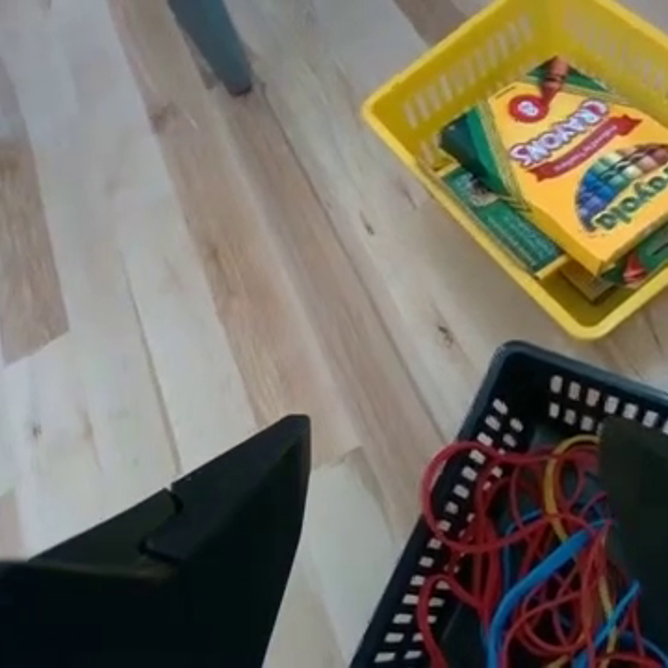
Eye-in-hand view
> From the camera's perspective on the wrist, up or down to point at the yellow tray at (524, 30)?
up
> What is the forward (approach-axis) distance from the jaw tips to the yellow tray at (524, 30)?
227 mm
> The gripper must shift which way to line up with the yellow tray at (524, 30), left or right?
right
